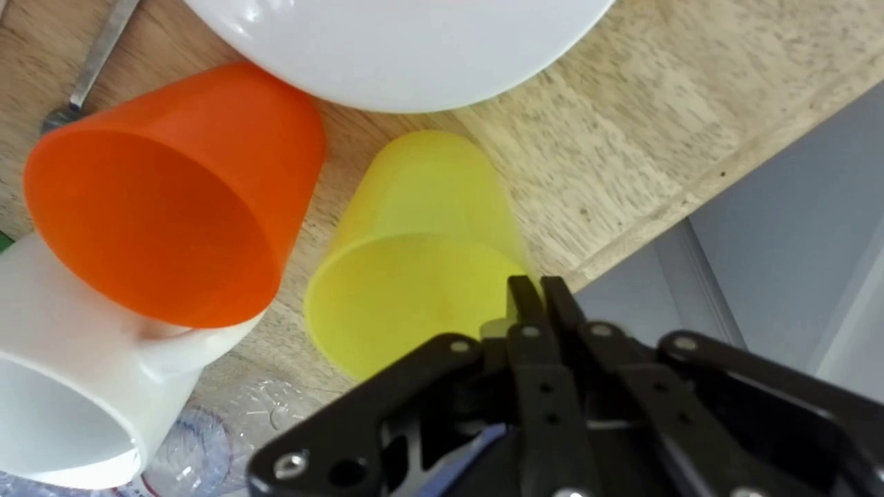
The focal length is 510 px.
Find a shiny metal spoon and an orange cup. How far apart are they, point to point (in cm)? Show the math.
Shiny metal spoon: pixel (102, 43), depth ≈ 20.1 cm
Orange cup: pixel (170, 181), depth ≈ 19.4 cm
Gap in the image plane ≈ 6.3 cm
Depth gap = 20.1 - 19.4 = 0.7 cm
Distance = √(gap in the image plane² + depth gap²) = √(6.3² + 0.7²) = 6.3 cm
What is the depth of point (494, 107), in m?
0.200
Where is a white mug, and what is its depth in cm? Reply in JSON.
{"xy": [97, 382], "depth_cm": 16.9}
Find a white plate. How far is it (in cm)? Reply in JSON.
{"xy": [394, 56], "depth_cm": 17.8}
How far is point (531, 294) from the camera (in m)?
0.152
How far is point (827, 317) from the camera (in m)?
0.350
